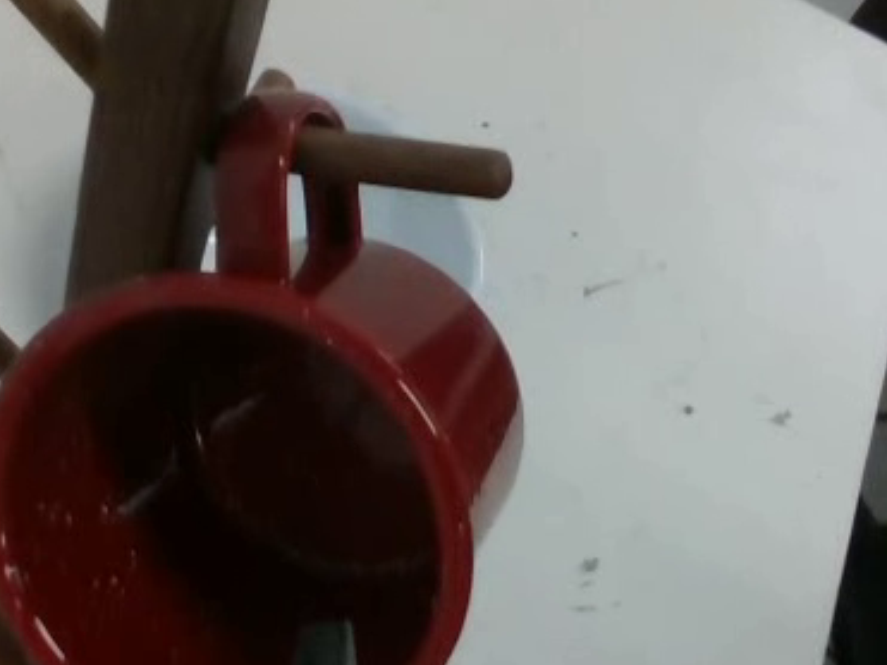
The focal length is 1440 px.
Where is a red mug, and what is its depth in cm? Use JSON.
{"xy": [252, 453], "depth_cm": 35.1}
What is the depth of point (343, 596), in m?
0.347
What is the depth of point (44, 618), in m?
0.288
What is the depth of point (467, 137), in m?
0.680
